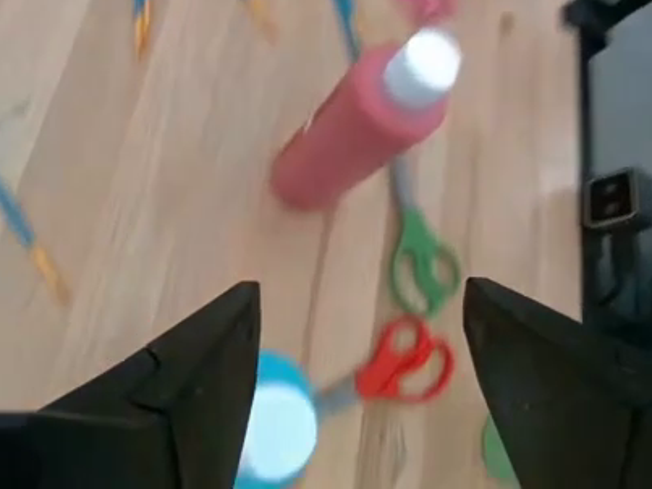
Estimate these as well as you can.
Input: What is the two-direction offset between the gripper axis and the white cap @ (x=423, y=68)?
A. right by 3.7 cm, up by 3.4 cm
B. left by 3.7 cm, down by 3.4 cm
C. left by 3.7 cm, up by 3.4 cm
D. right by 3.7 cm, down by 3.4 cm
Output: A
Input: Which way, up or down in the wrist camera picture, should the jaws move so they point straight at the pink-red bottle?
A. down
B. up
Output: B
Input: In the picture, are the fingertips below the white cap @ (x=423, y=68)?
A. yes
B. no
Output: A
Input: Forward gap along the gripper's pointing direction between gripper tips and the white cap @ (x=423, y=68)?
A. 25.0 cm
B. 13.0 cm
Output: B
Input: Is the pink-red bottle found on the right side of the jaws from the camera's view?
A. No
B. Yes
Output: B
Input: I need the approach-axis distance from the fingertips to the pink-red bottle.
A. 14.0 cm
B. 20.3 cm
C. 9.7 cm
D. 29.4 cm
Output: A
